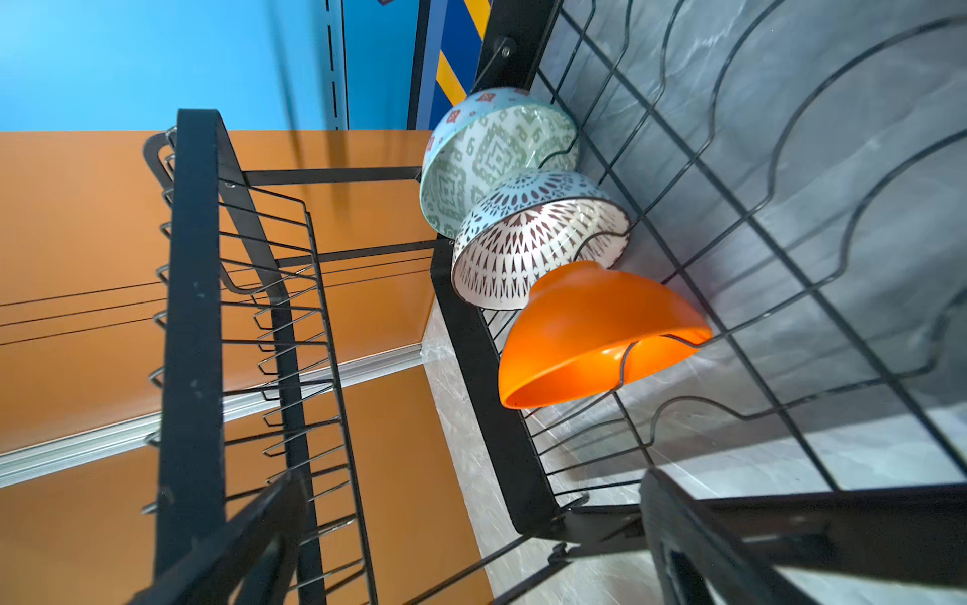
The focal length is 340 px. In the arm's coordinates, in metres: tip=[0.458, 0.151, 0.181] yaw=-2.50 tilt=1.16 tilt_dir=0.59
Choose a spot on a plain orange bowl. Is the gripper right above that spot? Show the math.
Plain orange bowl: at (592, 309)
Going straight down, the gripper lands at: (791, 349)
Gap right in the picture ≈ -0.044 m
Gap up in the picture ≈ 0.014 m
Picture right, in the arm's axes = (cos(yaw), sin(yaw)) = (cos(-2.50), sin(-2.50)) = (-0.801, -0.598)
Picture up, in the arm's axes = (-sin(yaw), cos(yaw)) = (0.598, -0.801)
Move = gap right × picture right + gap up × picture up = -0.044 × (-0.801, -0.598) + 0.014 × (0.598, -0.801) = (0.044, 0.015) m
Target = tip + move = (0.458, 0.151) + (0.044, 0.015) = (0.502, 0.166) m
Length of the move = √(0.044² + 0.015²) = 0.046 m
Lined up (within 0.02 m)? 0.046 ≥ 0.02, so no
